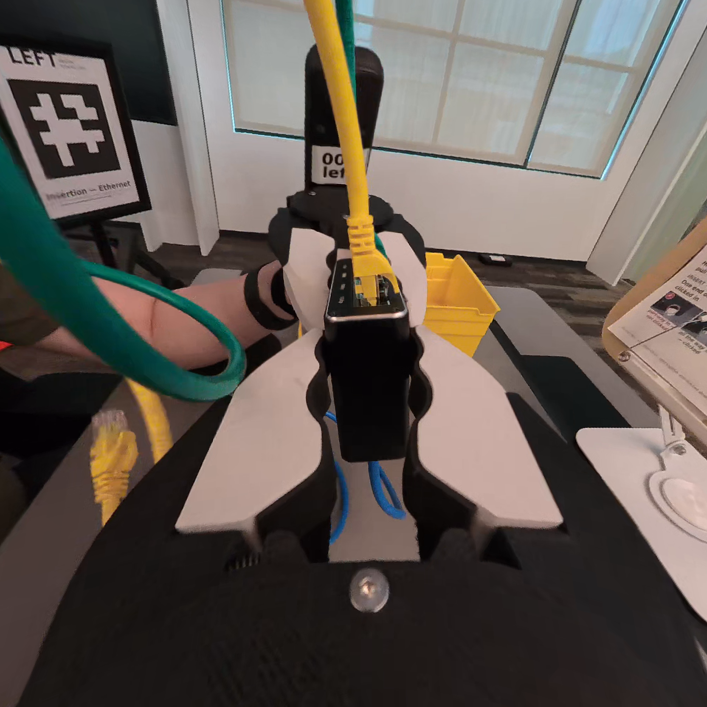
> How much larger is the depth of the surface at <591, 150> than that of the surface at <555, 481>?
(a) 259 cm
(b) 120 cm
a
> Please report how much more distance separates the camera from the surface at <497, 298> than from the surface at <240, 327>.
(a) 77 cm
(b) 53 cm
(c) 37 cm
c
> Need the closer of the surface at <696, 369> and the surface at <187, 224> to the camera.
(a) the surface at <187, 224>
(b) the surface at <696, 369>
b
